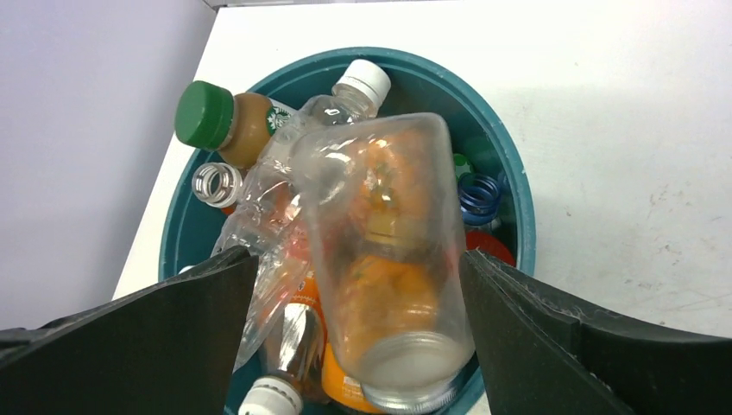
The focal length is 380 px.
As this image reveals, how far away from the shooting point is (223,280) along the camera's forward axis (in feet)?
0.378

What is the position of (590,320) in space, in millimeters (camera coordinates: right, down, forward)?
(46, 23, 76)

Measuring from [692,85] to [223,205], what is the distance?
48.2cm

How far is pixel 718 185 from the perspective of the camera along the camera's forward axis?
363mm

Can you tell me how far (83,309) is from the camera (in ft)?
2.249

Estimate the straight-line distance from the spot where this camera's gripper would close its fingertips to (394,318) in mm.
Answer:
35

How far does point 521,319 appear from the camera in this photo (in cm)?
9.2

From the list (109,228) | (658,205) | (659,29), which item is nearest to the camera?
(658,205)

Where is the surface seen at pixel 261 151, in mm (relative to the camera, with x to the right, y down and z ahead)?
(-58, -32, 215)

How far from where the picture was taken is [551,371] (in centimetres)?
7.9

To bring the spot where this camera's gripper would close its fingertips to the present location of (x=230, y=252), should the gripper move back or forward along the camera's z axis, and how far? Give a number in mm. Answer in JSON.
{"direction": "back", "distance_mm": 19}

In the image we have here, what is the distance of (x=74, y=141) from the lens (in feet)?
2.021

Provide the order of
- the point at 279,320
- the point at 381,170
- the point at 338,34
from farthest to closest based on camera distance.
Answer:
1. the point at 338,34
2. the point at 279,320
3. the point at 381,170

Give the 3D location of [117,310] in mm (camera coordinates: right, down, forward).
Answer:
(-52, 22, 79)

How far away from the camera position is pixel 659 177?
385 mm

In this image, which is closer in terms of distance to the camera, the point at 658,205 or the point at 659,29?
the point at 658,205

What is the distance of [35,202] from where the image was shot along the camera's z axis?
1.923ft

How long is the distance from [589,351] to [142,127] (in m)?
0.813

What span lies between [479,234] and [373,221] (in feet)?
0.359

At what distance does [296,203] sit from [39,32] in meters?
0.620

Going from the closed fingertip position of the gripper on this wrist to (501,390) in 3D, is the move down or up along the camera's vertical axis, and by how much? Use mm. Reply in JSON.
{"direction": "down", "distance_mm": 34}

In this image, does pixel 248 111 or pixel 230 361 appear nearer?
pixel 230 361

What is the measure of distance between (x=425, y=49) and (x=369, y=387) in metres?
0.488

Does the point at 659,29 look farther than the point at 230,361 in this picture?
Yes

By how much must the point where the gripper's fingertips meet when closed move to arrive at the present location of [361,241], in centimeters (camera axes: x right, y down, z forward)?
(0.2, -0.3, 1.2)

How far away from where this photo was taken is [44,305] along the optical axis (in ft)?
2.061

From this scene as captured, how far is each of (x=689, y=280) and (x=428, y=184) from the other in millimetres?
356
